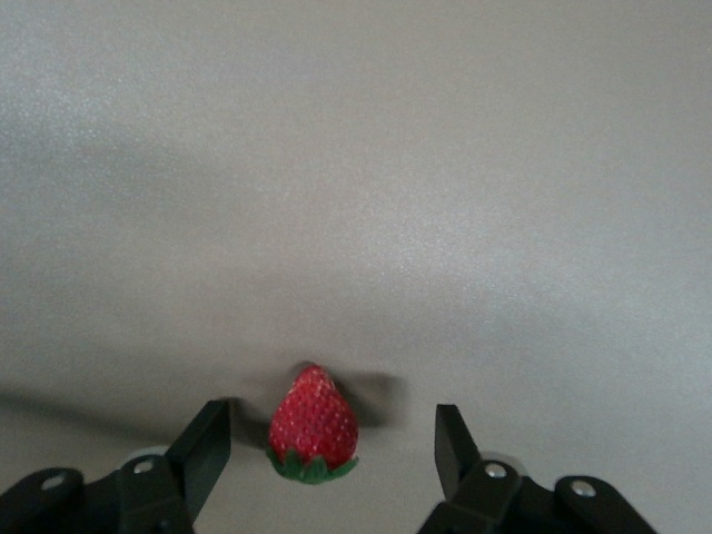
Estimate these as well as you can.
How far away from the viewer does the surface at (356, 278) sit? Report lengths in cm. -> I'd say 15.6cm.
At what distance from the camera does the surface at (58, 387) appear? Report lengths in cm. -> Approximately 13.7cm.
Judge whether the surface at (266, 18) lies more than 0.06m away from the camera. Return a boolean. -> true
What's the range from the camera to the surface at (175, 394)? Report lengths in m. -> Depth: 0.146m.
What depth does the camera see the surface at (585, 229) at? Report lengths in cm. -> Around 17.5cm.
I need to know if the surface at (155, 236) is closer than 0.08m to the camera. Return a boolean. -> false
